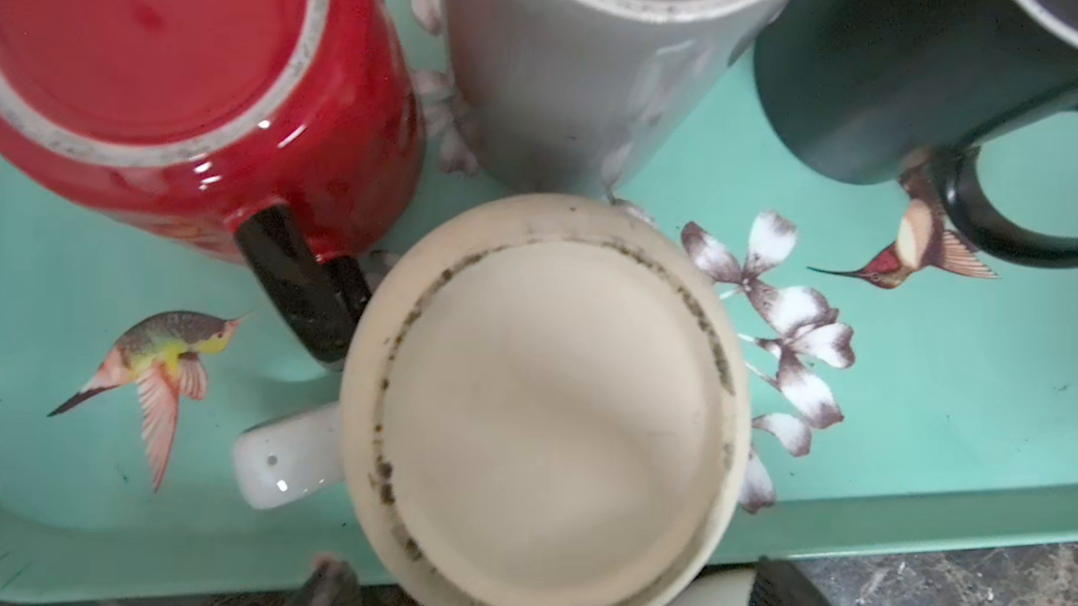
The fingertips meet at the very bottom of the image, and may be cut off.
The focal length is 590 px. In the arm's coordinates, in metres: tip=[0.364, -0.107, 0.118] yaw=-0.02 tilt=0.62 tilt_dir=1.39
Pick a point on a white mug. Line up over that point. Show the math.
White mug: pixel (531, 435)
Where the gripper would land: (544, 580)
Gap right in the image ≈ -0.002 m
Gap up in the image ≈ 0.024 m
Image right, in the arm's axes = (cos(yaw), sin(yaw)) = (cos(-0.02), sin(-0.02)) = (1.000, -0.020)
Image up, in the arm's axes = (-sin(yaw), cos(yaw)) = (0.020, 1.000)
Move = gap right × image right + gap up × image up = -0.002 × (1.000, -0.020) + 0.024 × (0.020, 1.000) = (-0.002, 0.024) m
New position = tip + move = (0.364, -0.107) + (-0.002, 0.024) = (0.362, -0.083) m
Distance to move = √((-0.002)² + 0.024²) = 0.024 m
Lined up to begin with (within 0.02 m)? 0.024 ≥ 0.02, so no
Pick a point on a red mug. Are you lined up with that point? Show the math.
Red mug: pixel (171, 51)
Where the gripper would land: (544, 580)
Gap right in the image ≈ -0.072 m
Gap up in the image ≈ 0.093 m
Image right, in the arm's axes = (cos(yaw), sin(yaw)) = (cos(-0.02), sin(-0.02)) = (1.000, -0.020)
Image up, in the arm's axes = (-sin(yaw), cos(yaw)) = (0.020, 1.000)
Move = gap right × image right + gap up × image up = -0.072 × (1.000, -0.020) + 0.093 × (0.020, 1.000) = (-0.070, 0.094) m
New position = tip + move = (0.364, -0.107) + (-0.070, 0.094) = (0.294, -0.013) m
Distance to move = √((-0.070)² + 0.094²) = 0.117 m
Lined up (within 0.02 m)? 0.117 ≥ 0.02, so no
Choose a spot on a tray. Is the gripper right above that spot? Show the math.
Tray: pixel (1037, 396)
Where the gripper would land: (544, 580)
Gap right in the image ≈ 0.199 m
Gap up in the image ≈ 0.022 m
Image right, in the arm's axes = (cos(yaw), sin(yaw)) = (cos(-0.02), sin(-0.02)) = (1.000, -0.020)
Image up, in the arm's axes = (-sin(yaw), cos(yaw)) = (0.020, 1.000)
Move = gap right × image right + gap up × image up = 0.199 × (1.000, -0.020) + 0.022 × (0.020, 1.000) = (0.199, 0.018) m
New position = tip + move = (0.364, -0.107) + (0.199, 0.018) = (0.563, -0.089) m
Distance to move = √(0.199² + 0.018²) = 0.200 m
Lined up (within 0.02 m)? 0.200 ≥ 0.02, so no
